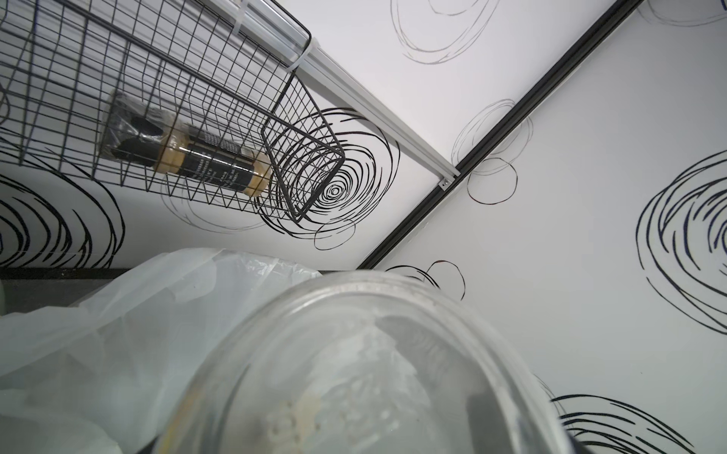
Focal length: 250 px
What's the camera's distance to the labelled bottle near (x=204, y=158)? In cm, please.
18.9 cm

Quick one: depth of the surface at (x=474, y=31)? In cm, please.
41.7 cm

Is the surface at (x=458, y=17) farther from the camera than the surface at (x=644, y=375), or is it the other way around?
The surface at (x=644, y=375)

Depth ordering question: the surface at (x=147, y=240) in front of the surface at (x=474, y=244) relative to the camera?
Yes

